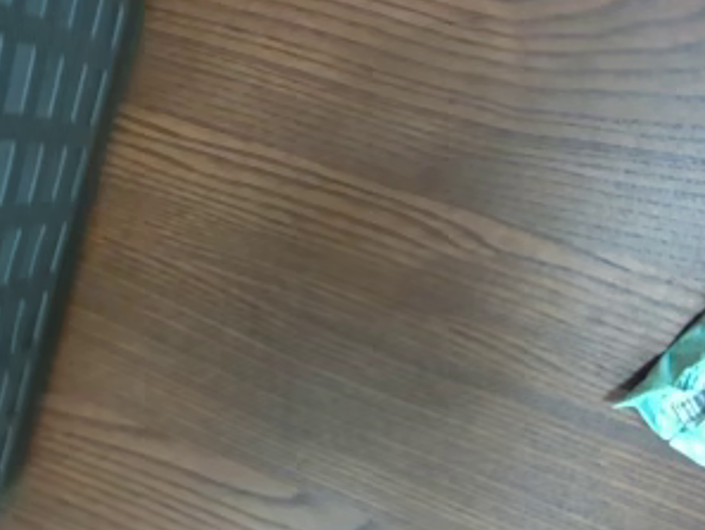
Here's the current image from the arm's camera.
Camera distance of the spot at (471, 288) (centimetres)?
It's about 37.3 cm away.
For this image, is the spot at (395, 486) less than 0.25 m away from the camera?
No.
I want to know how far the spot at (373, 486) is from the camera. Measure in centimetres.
I'd estimate 38.9 cm.
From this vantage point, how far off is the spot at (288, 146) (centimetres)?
The spot at (288, 146) sits about 38.4 cm away.
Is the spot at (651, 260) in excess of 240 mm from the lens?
Yes.
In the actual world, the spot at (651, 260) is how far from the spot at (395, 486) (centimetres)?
Around 16.3 cm, point to point.
